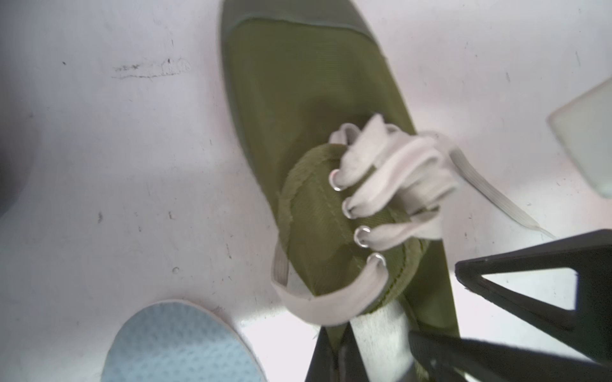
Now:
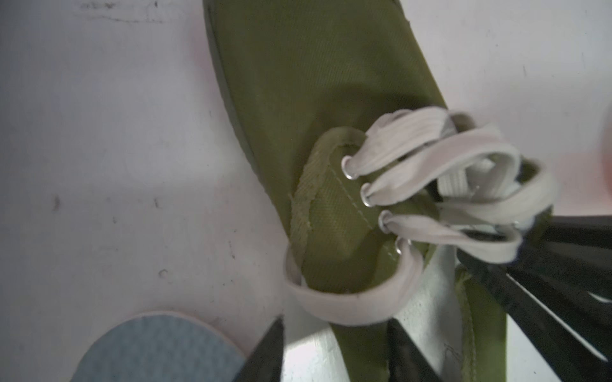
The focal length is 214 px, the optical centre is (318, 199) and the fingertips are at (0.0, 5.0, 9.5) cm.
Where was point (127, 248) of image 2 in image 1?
[149, 250]
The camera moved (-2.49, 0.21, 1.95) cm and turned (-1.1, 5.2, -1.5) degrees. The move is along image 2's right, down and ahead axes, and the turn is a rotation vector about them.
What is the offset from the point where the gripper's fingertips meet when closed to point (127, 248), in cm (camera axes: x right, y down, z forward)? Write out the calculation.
Match in image 1: (149, 250)
Lens distortion: small
With the camera's turn undone = (149, 250) rotated by (1.1, -5.2, 1.5) degrees = (114, 245)
Disparity in x = 114 - 127 = -13 px
Pixels from centre = 114 - 318 = -204 px
Depth = (focal length * move right - pixels from centre * move ahead) / disparity = (214 * (-2.49) - (-204) * 1.95) / (-13) = (-532.86 - (-397.8)) / (-13) = -135.06 / (-13) = 10.4 cm
Right of the camera ≈ -9.3 cm
Down from the camera ≈ 2.2 cm
Offset = (right, down, depth) - fingertips = (-9.3, 2.2, 10.4) - (0.0, 5.0, 9.5) = (-9.3, -2.8, 0.9) cm
Between the fingers? no
